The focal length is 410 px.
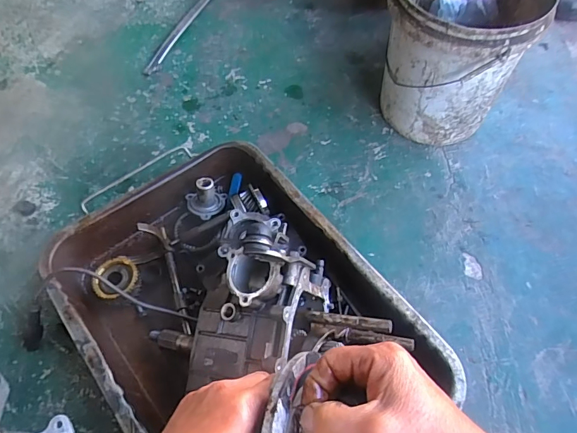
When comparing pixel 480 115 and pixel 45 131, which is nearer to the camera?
pixel 480 115

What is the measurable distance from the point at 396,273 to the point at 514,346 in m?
0.24

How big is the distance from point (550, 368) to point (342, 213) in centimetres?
46.5

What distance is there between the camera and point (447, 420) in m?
0.24

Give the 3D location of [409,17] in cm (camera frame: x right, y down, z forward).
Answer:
(21.1, -34.7, 71.7)

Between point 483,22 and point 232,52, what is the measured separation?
0.60m

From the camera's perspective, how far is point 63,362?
71.5cm

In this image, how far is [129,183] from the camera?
2.944 feet

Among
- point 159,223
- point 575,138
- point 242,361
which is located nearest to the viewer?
point 242,361

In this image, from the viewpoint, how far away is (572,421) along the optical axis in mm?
665

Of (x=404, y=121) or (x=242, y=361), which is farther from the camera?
(x=404, y=121)

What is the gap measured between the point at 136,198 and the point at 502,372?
2.370 feet

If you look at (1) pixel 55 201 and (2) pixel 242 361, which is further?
(1) pixel 55 201

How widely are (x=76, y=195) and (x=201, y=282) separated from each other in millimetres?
348

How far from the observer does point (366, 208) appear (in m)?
0.86

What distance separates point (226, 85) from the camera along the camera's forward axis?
3.408 feet

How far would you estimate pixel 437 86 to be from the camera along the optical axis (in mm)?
792

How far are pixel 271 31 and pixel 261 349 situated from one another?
2.896ft

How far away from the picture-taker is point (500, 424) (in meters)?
0.67

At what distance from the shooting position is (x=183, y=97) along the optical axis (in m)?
1.02

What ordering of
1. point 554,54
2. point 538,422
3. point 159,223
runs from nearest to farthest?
point 538,422 < point 159,223 < point 554,54

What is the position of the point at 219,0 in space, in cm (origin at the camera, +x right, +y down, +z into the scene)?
(-19.4, -61.3, 118.8)

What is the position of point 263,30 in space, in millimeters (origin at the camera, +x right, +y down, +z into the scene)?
(-67, -505, 1126)
